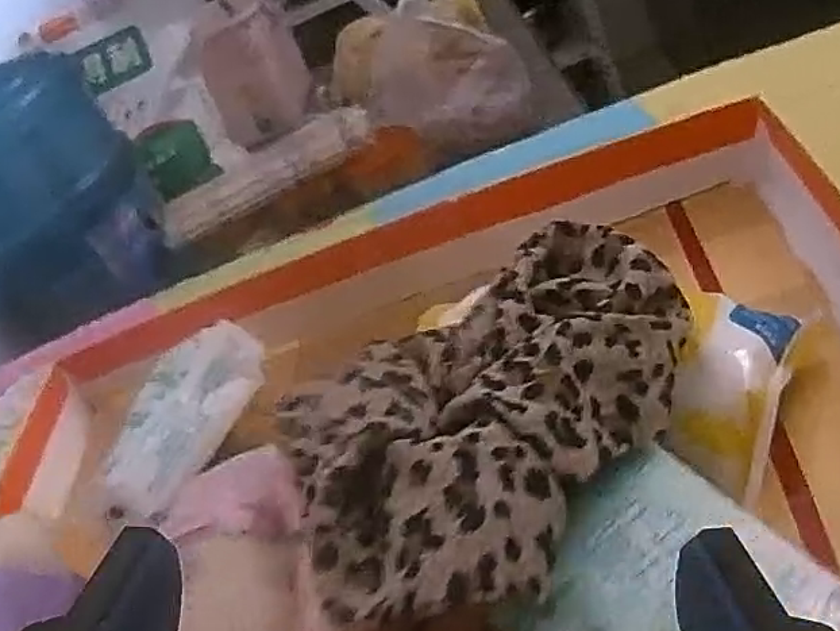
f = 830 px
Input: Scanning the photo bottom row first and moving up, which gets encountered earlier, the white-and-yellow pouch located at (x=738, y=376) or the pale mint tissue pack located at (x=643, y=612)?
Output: the pale mint tissue pack
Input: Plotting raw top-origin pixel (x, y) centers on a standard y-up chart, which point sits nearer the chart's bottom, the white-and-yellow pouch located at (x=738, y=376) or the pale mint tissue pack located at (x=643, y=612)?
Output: the white-and-yellow pouch
